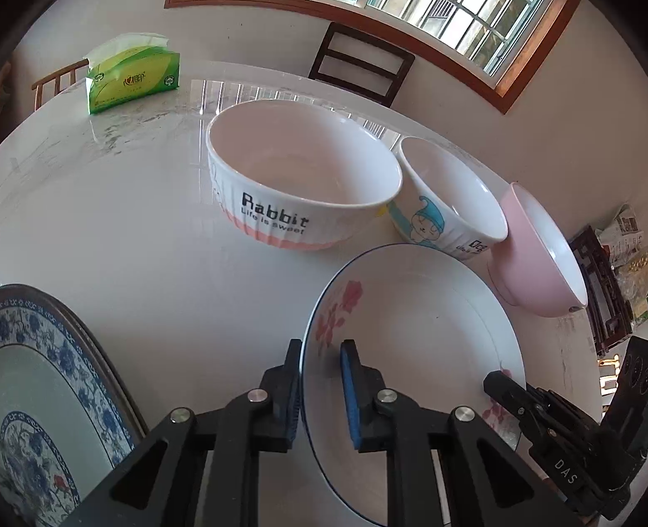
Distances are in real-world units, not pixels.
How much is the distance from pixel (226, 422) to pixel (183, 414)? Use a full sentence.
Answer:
The real-world distance between pixel (226, 422) and pixel (183, 414) is approximately 1.6cm.
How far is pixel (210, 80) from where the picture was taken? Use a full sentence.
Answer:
The camera is separated from pixel (210, 80) by 28.9cm.
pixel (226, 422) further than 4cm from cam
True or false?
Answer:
true
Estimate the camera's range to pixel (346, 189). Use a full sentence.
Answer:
Along the camera's viewing axis, pixel (346, 189) is 17.7cm out.
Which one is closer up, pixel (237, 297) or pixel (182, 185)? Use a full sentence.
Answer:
Between pixel (182, 185) and pixel (237, 297), the nearer to the camera turns out to be pixel (237, 297).
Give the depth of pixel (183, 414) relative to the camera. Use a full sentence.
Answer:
From where the picture was taken, pixel (183, 414) is about 6.0cm away.
